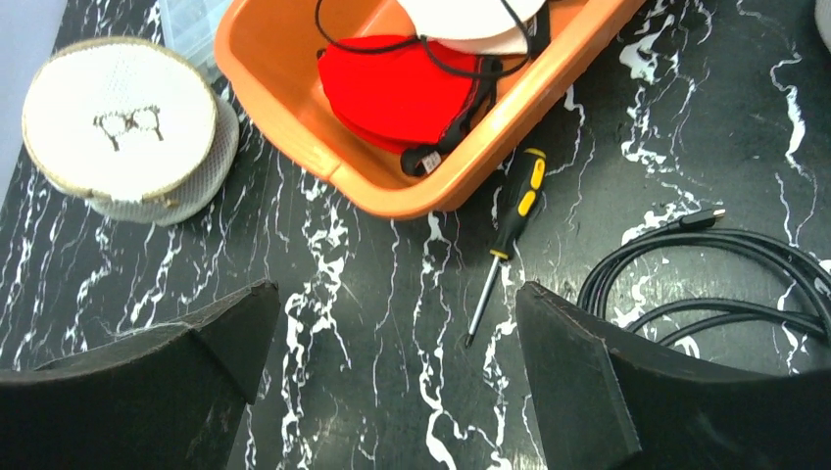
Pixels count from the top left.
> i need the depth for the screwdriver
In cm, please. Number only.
31
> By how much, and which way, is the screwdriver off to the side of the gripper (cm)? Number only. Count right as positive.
9
